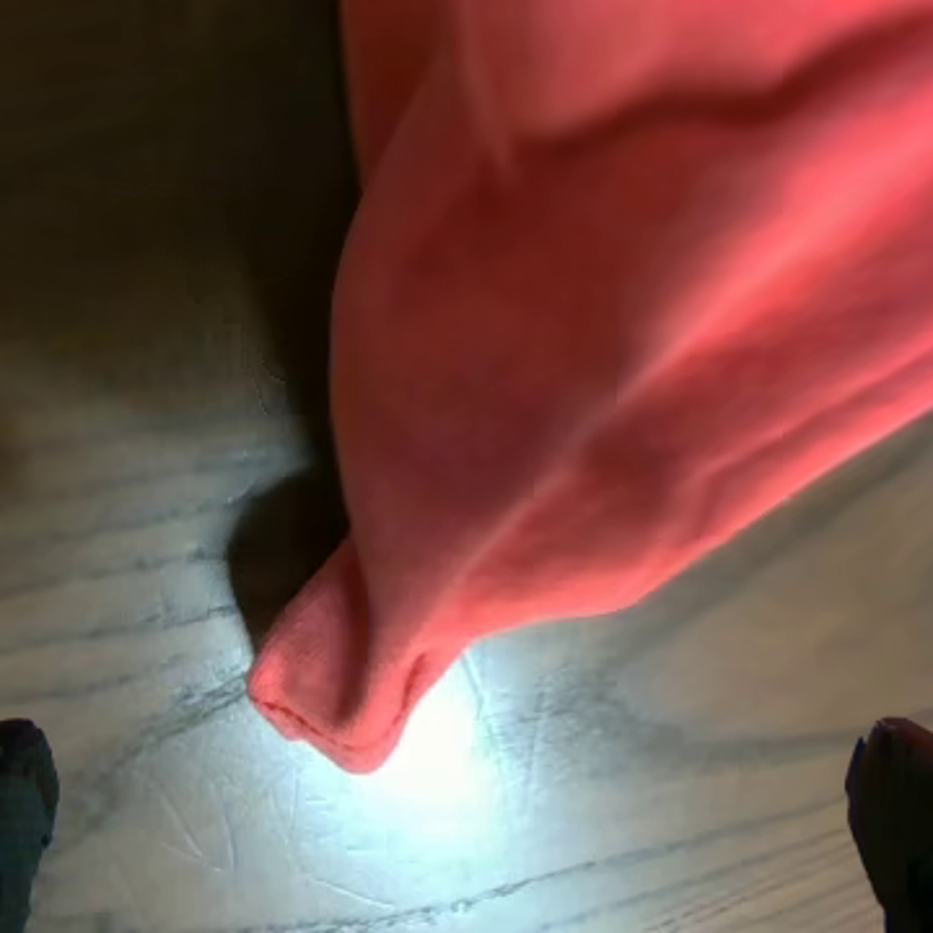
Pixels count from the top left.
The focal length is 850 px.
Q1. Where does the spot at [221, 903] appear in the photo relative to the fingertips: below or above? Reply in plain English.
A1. The spot at [221, 903] appears below the fingertips in the photo.

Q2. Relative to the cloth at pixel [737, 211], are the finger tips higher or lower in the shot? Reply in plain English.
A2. The finger tips are lower in the shot.

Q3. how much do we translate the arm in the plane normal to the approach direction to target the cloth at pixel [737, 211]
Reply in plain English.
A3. About 46 millimetres to the right and 50 millimetres up.

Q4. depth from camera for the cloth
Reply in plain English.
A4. 134 millimetres or so.

